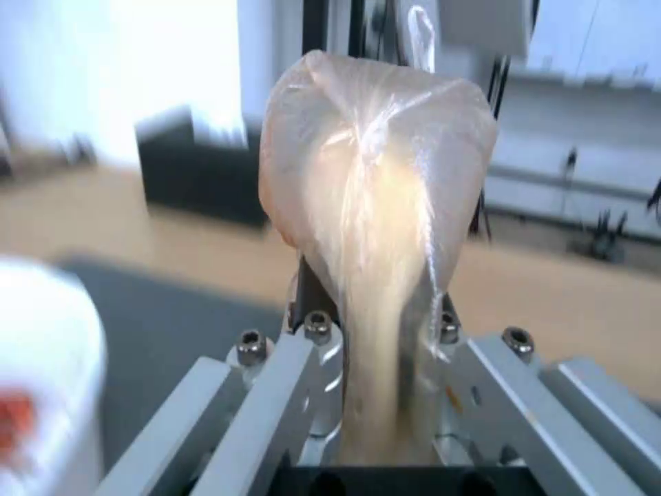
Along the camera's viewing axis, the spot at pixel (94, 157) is 59.4 centimeters out.
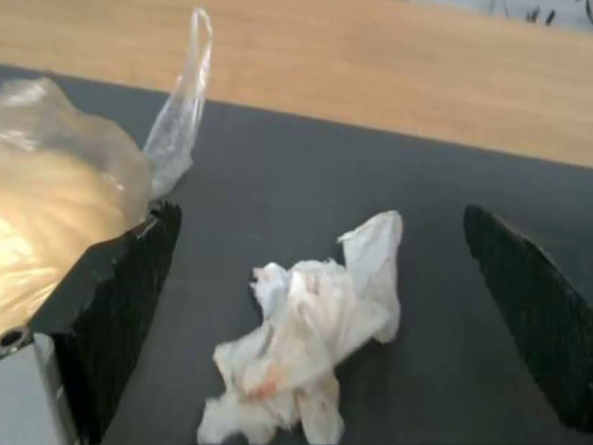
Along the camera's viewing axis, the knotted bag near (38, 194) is 12.4 centimeters out.
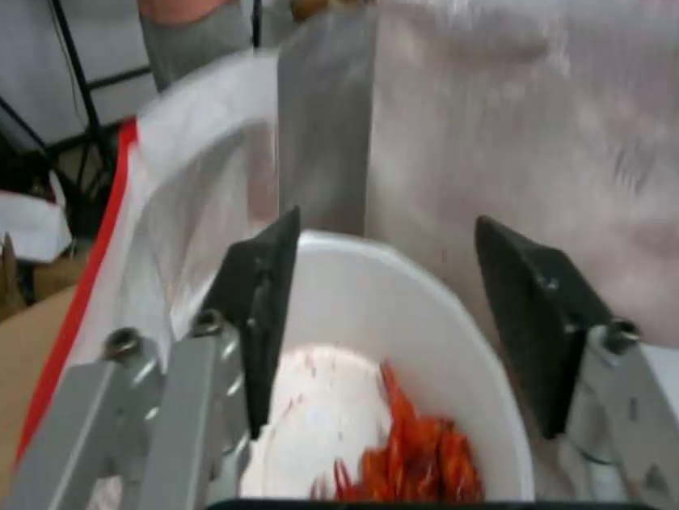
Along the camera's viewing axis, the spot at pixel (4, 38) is 212.8 centimeters out.
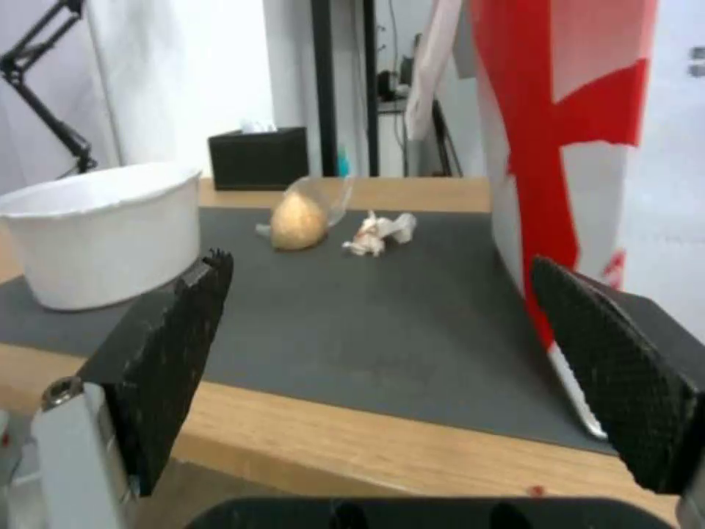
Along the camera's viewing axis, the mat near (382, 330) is 34.4 centimeters out.
